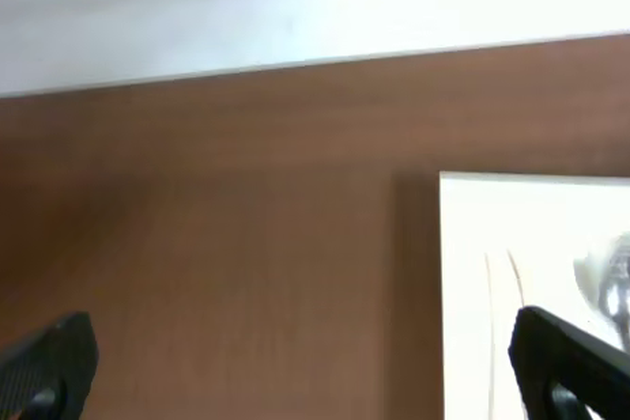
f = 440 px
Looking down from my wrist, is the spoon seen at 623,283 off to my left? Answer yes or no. No
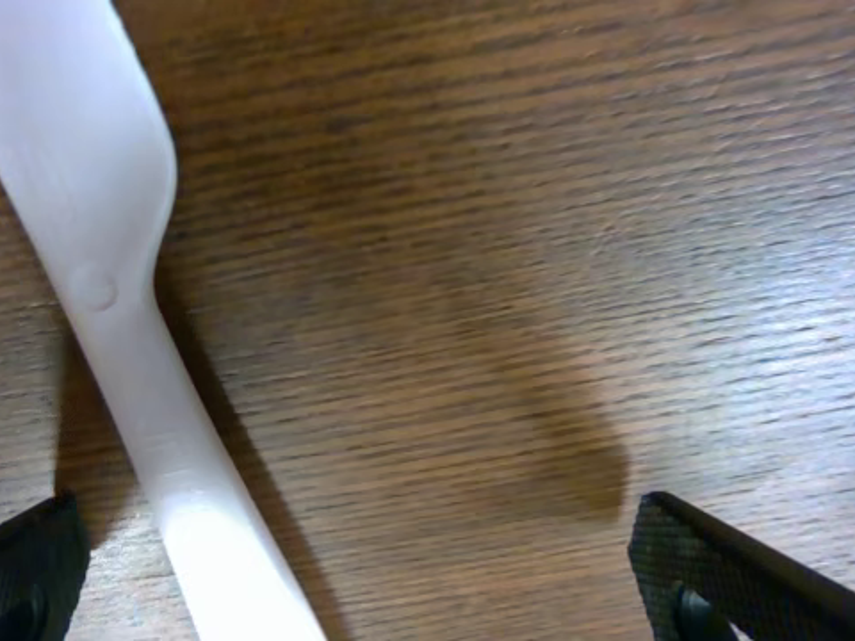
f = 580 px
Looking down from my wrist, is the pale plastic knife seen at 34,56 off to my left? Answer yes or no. Yes
